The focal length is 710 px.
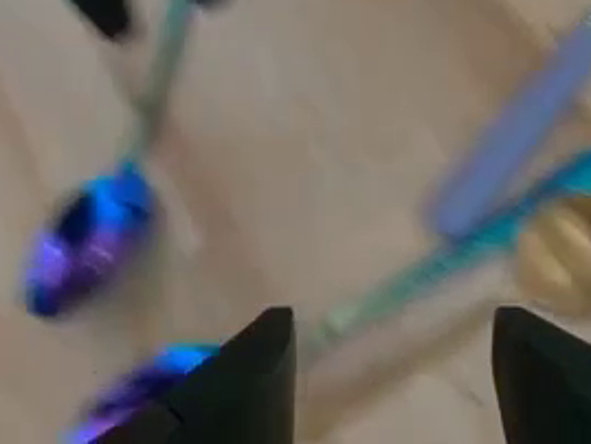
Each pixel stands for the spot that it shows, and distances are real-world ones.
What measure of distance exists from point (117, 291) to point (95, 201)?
3.7 cm

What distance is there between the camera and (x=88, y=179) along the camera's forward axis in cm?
29.6

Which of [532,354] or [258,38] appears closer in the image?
[532,354]

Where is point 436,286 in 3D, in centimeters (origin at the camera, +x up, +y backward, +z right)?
(-2.2, -24.2, 4.8)

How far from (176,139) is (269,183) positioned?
0.045m

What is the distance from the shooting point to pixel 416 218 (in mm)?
249

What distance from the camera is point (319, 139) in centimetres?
26.7

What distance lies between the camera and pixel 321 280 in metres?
0.256

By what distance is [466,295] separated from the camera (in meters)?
0.238

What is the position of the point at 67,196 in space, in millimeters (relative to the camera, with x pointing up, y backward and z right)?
(10, -298, -93)

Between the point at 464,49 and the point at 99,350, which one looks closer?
the point at 464,49

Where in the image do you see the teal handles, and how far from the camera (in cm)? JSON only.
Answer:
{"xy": [429, 273], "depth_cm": 24.3}

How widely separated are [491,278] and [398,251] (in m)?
0.033

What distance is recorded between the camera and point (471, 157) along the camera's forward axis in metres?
0.243

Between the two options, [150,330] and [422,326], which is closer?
[422,326]

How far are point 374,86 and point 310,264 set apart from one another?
0.231 feet

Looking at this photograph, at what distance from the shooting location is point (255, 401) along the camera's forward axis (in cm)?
7.5

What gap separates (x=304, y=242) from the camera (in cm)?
26.1

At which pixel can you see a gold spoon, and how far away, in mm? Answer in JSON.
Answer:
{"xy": [576, 247], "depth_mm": 214}
